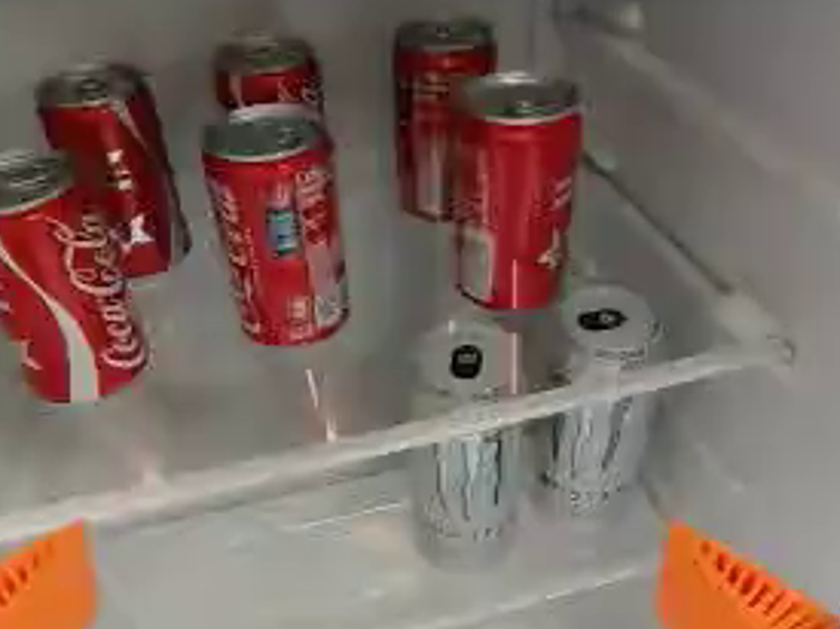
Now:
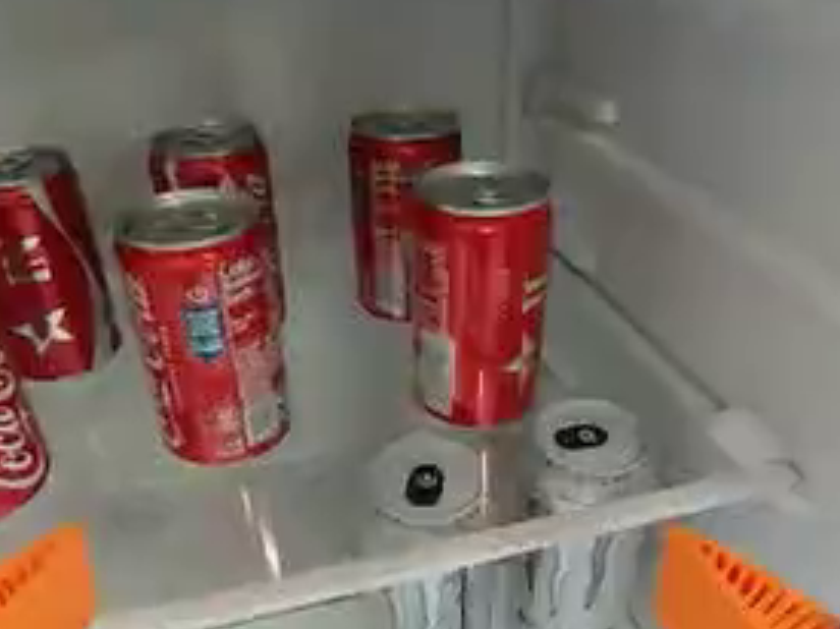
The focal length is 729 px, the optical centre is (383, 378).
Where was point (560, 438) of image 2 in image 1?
[583, 320]
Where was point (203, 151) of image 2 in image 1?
[262, 66]
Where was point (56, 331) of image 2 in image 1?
[138, 233]
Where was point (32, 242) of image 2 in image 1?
[116, 155]
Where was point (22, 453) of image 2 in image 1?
[130, 338]
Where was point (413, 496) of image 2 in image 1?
[455, 370]
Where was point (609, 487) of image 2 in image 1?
[625, 361]
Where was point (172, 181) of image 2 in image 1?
[237, 95]
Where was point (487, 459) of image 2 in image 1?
[518, 337]
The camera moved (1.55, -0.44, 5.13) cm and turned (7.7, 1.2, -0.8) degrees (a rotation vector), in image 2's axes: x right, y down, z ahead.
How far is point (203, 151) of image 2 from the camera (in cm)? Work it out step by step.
Same point in image 1: (262, 66)
Lens distortion: small
With the camera's turn undone = (262, 66) rotated by (-7.7, -1.2, 0.8) degrees = (256, 174)
Parallax in x = 256 - 203 = 53 px
Pixels from centre = 256 - 383 = -127 px
Depth = (focal length × move right - pixels from centre × move ahead) / parallax = (729 × 1.55 - (-127) × 5.13) / 53 = (1129.95 - (-651.51)) / 53 = 1781.46 / 53 = 33.6 cm
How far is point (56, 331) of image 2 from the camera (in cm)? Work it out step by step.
Same point in image 1: (138, 233)
Lens distortion: small
With the camera's turn undone = (138, 233) rotated by (-7.7, -1.2, 0.8) degrees = (127, 329)
Parallax in x = 127 - 56 = 71 px
Pixels from centre = 127 - 383 = -256 px
Depth = (focal length × move right - pixels from centre × move ahead) / parallax = (729 × 1.55 - (-256) × 5.13) / 71 = (1129.95 - (-1313.28)) / 71 = 2443.23 / 71 = 34.4 cm
